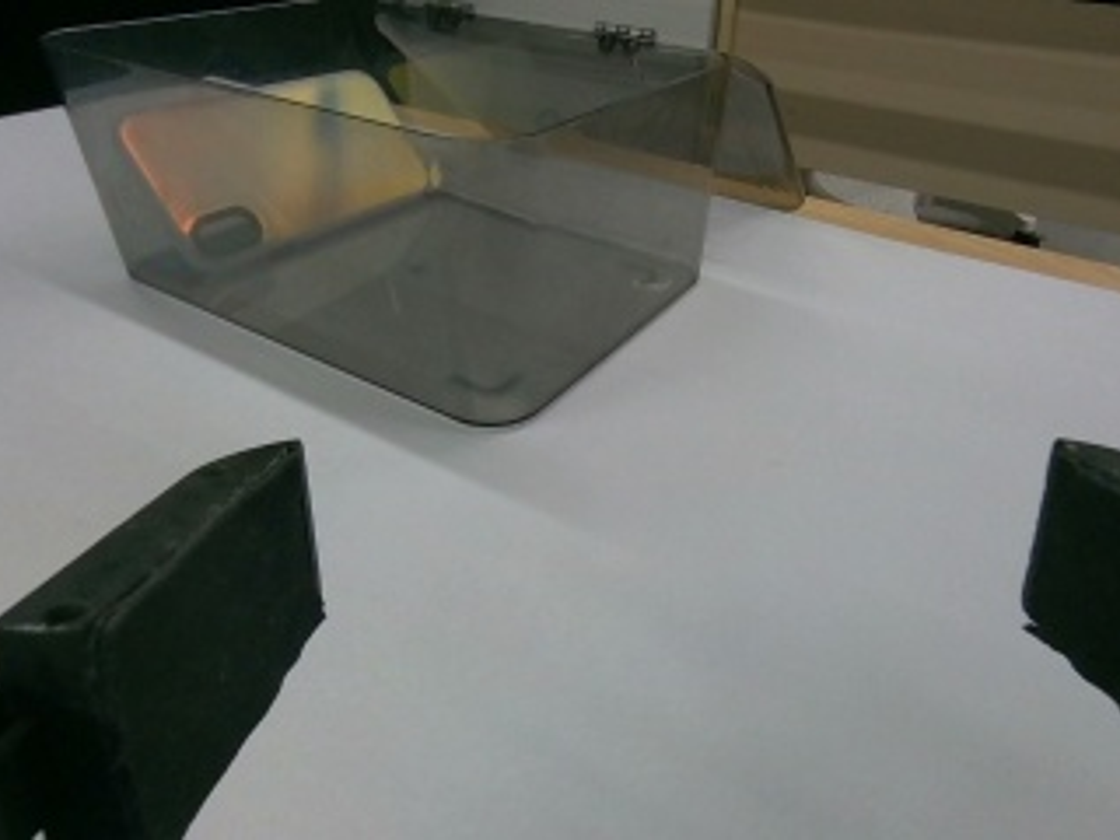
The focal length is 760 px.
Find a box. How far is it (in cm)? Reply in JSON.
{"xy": [407, 183], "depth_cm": 21.5}
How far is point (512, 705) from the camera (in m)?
0.176
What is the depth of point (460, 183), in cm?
20.9
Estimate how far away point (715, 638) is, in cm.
19.3
